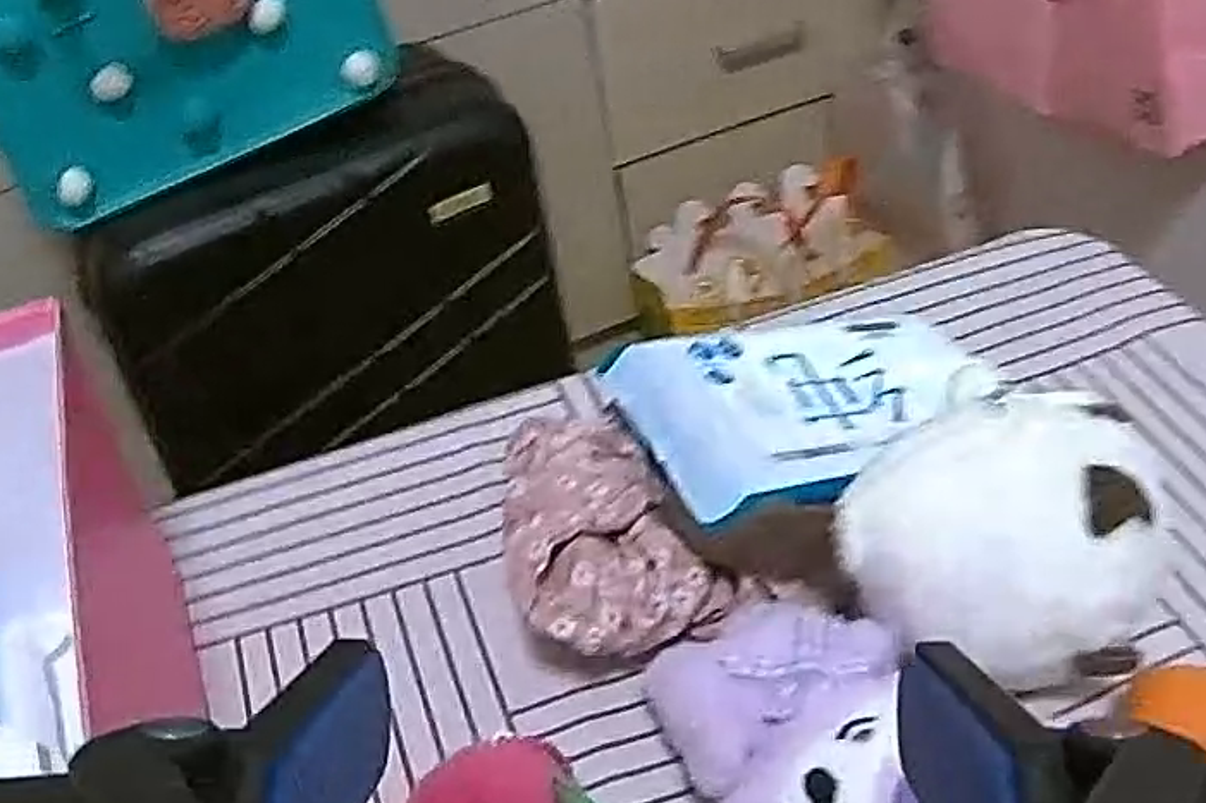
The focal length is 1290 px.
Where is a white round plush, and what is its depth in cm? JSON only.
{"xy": [1005, 539], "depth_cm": 30.0}
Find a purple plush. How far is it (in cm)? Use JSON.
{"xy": [818, 802], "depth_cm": 27.2}
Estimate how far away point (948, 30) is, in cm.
108.2
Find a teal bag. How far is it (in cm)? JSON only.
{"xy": [166, 66], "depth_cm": 85.4}
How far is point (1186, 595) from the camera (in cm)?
34.7
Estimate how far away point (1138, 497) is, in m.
0.302
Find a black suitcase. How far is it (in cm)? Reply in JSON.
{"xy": [338, 284], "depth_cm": 94.2}
